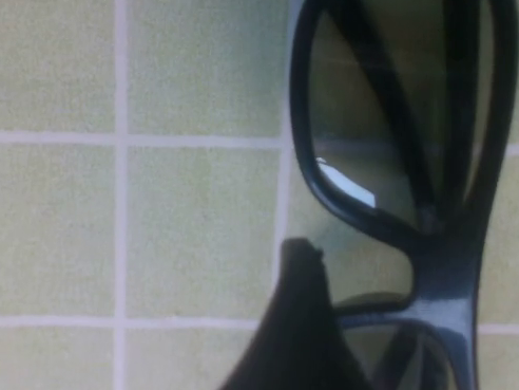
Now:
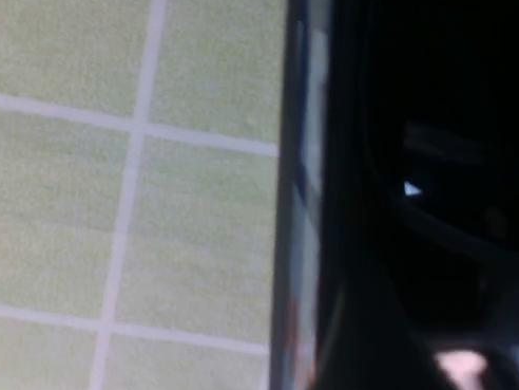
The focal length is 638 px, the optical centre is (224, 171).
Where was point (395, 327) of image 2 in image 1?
on the gripper
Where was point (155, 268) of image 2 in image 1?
out of view
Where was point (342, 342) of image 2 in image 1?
on the gripper
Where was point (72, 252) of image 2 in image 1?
out of view
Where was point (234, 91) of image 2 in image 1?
out of view
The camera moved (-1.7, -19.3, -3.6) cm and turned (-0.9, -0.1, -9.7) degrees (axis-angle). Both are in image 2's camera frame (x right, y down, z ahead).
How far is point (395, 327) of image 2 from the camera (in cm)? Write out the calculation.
In image 1: it moves with the camera, so can't triangulate
Estimated depth ≈ 8.4 cm
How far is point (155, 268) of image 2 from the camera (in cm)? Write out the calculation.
In image 1: out of view, so can't triangulate
Estimated depth ≈ 14.7 cm
